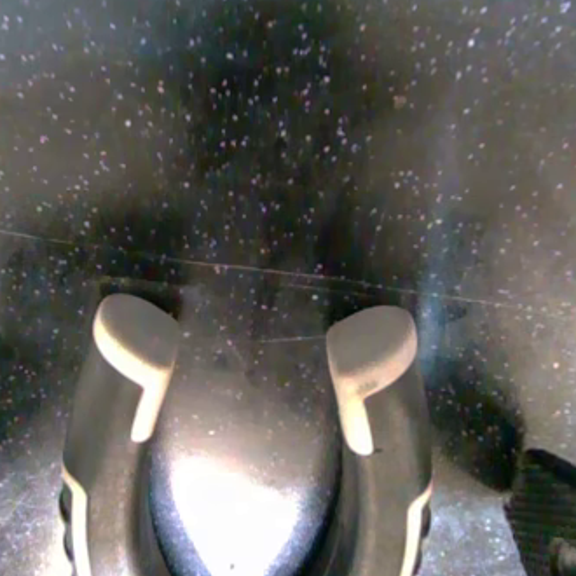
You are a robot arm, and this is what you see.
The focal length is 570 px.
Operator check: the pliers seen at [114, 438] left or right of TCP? Left.
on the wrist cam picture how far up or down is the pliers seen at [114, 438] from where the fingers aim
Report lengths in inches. 0.9 in up.
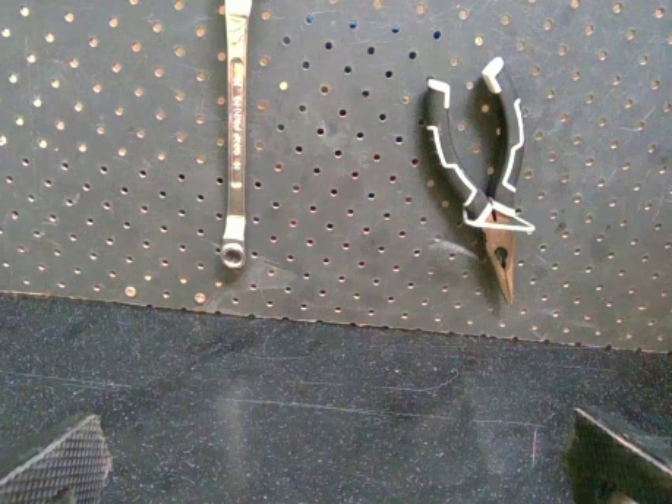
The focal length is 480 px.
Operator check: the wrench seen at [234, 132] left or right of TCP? Left.
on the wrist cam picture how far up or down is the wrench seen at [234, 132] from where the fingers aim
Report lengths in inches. 0.6 in up.
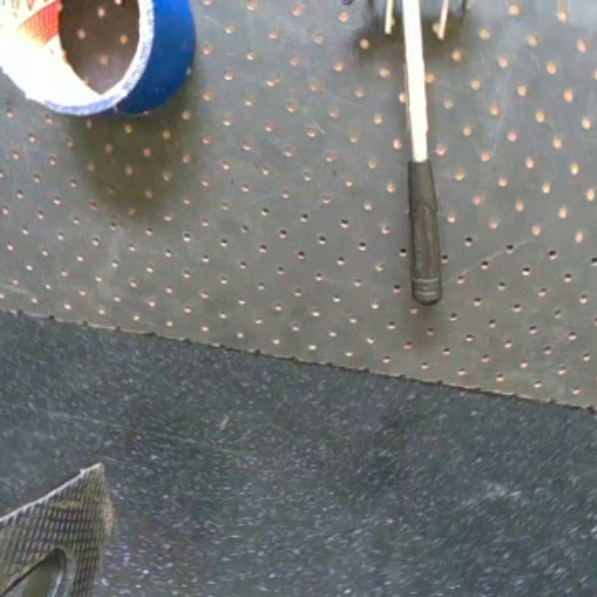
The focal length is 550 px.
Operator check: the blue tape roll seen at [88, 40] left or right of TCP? Left.
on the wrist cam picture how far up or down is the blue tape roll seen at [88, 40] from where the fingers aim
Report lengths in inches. 2.4 in up.
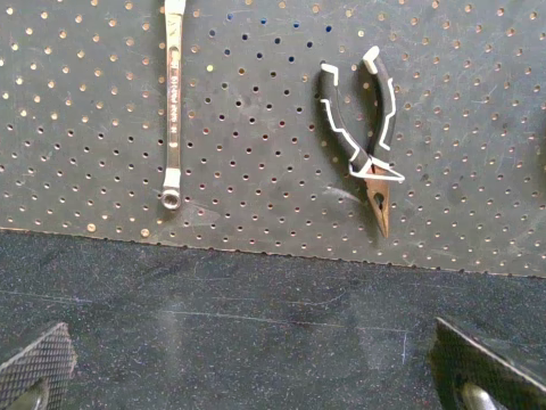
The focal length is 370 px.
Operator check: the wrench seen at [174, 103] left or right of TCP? Left.
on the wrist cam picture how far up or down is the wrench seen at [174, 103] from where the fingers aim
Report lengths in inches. 0.6 in up.
